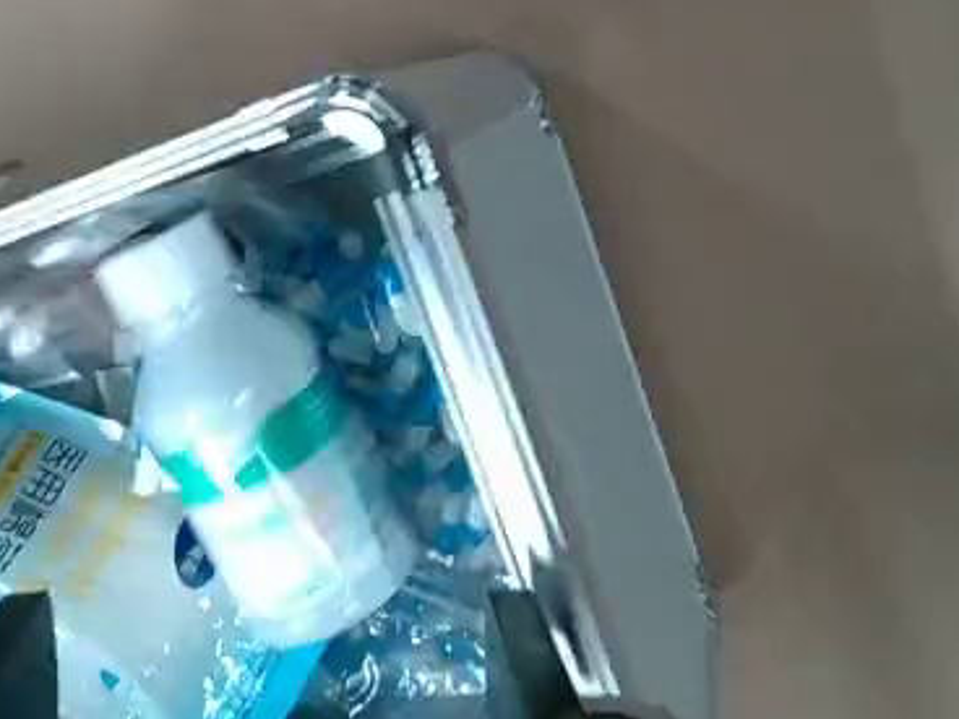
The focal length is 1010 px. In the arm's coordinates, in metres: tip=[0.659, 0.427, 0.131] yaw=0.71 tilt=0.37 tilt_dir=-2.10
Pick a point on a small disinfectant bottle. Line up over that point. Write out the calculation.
Small disinfectant bottle: at (251, 459)
Where the gripper would land: (420, 426)
Gap right in the picture ≈ -0.029 m
Gap up in the picture ≈ 0.000 m
Picture right, in the arm's axes = (cos(yaw), sin(yaw)) = (cos(0.71), sin(0.71)) = (0.758, 0.652)
Picture up, in the arm's axes = (-sin(yaw), cos(yaw)) = (-0.652, 0.758)
Move = gap right × picture right + gap up × picture up = -0.029 × (0.758, 0.652) + 0.000 × (-0.652, 0.758) = (-0.022, -0.019) m
Target = tip + move = (0.659, 0.427) + (-0.022, -0.019) = (0.637, 0.408) m
Distance to move = √((-0.022)² + (-0.019)²) = 0.029 m
Lined up before the move (within 0.02 m)? 0.029 ≥ 0.02, so no
